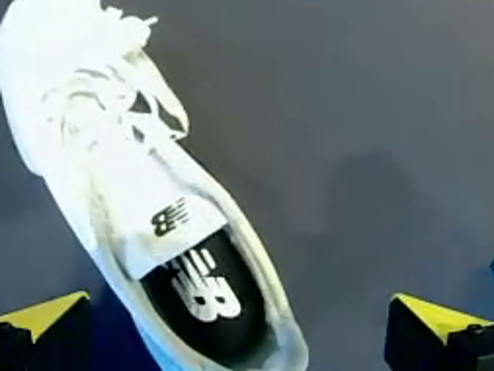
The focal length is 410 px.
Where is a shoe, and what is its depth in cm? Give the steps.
Position in the image: (116, 172)
Edges: (74, 233), (204, 170)
Size in the image = √((204 - 74)² + (233 - 170)²) = 144 px
Actual size ≈ 7.0 cm
Distance = focal length · actual size / size in the image = 410 · 7.0 / 144 = 19.9 cm
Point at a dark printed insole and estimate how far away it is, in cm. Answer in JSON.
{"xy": [198, 289], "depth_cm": 23.6}
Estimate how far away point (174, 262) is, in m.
0.237
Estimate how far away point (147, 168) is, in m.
0.193
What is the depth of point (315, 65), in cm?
33.9
